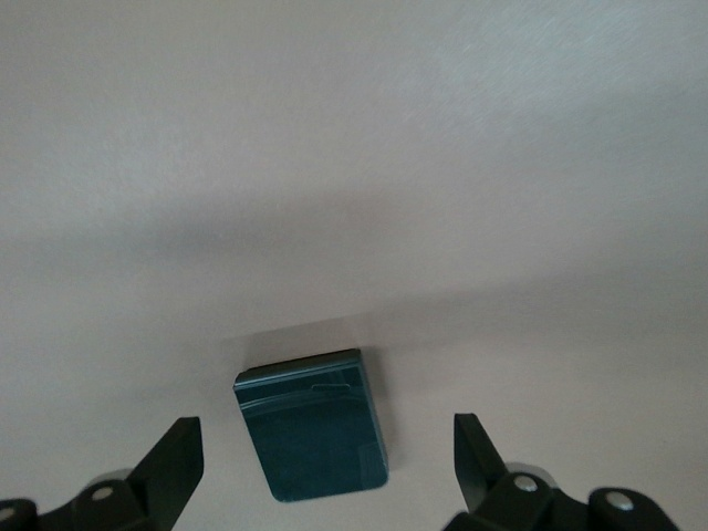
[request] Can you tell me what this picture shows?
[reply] A dark teal, glossy, box-like object lies on a plain pale surface, with two black gripper fingers reaching in from the bottom corners.
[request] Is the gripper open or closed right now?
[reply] The gripper is open, with its fingers spread wide apart.
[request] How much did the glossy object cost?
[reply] Can't tell from the photo.
[request] What distance is the point at 310,350 from the camera at, in cm? Just the number.
[reply] 23.7
